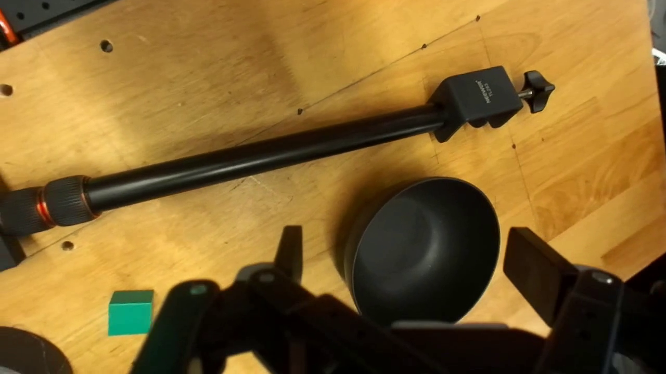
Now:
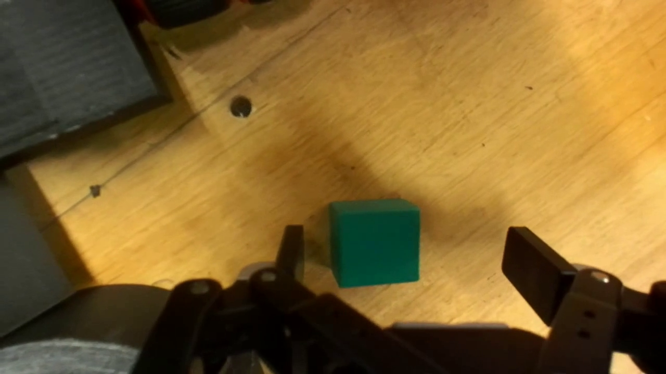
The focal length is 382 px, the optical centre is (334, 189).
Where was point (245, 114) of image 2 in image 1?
[70, 249]
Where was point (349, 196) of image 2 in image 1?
[125, 288]
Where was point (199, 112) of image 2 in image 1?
[44, 248]
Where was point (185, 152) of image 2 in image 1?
[34, 266]
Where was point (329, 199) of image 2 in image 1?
[114, 289]
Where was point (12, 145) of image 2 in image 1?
out of view
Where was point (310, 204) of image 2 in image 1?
[103, 291]
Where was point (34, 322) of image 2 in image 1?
out of view
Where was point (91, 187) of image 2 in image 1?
out of view
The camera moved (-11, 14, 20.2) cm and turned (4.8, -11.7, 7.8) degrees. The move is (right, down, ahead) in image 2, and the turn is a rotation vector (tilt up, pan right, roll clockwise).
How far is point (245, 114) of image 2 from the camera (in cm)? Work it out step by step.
In image 1: (70, 249)
Lens distortion: small
Without the rotation = (70, 249) rotated by (-4.8, 11.7, -7.8) degrees = (180, 302)
Disparity in y = 302 - 114 = 188 px
Pixels from centre = 302 - 189 = 113 px
Depth = (focal length × move down - pixels from centre × move ahead) / disparity = (382 × 14 - 113 × 20.2) / 188 = (5348 - 2282.6) / 188 = 3065.4 / 188 = 16.3 cm
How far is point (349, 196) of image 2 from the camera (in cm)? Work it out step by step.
In image 1: (125, 288)
Lens distortion: small
Without the rotation = (125, 288) rotated by (-4.8, 11.7, -7.8) degrees = (229, 335)
Disparity in y = 335 - 196 = 139 px
Pixels from centre = 335 - 189 = 146 px
Depth = (focal length × move down - pixels from centre × move ahead) / disparity = (382 × 14 - 146 × 20.2) / 139 = (5348 - 2949.2) / 139 = 2398.8 / 139 = 17.3 cm
